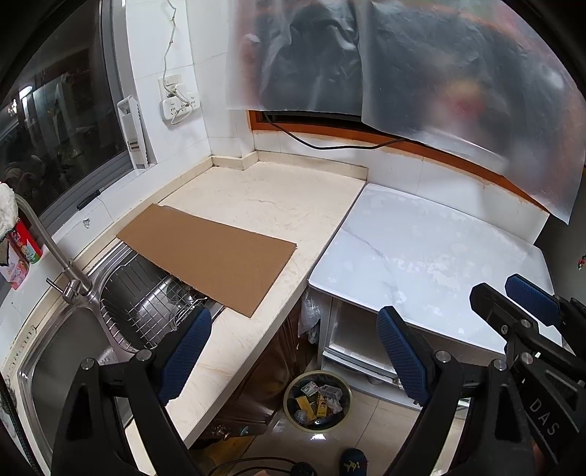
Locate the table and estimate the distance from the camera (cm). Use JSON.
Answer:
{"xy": [263, 197], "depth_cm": 57.3}

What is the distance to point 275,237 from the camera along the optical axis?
0.458 meters

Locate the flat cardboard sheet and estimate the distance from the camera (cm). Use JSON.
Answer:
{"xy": [205, 256], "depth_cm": 42.4}

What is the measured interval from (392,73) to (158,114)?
0.639m

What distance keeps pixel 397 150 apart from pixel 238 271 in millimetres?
484

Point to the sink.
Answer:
[55,351]

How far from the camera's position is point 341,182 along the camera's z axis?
2.002ft

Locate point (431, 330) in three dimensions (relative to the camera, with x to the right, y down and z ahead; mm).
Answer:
(218, 130, 288)

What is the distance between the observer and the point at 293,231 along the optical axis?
0.470 metres

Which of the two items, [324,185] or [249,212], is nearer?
[249,212]

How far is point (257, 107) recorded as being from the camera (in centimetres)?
52.5

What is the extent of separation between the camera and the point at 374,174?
58.4 cm

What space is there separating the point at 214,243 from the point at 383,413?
0.964m

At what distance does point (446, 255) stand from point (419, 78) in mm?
372

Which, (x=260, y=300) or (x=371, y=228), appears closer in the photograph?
(x=260, y=300)

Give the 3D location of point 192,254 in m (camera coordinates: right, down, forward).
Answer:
(-0.203, 0.013, 0.432)

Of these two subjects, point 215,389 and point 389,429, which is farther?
point 389,429

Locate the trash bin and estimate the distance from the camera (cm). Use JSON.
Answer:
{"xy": [318, 398], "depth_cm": 74.5}

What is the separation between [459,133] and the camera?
34.1 cm

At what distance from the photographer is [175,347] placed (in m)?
0.074

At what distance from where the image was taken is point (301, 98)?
47.5 cm
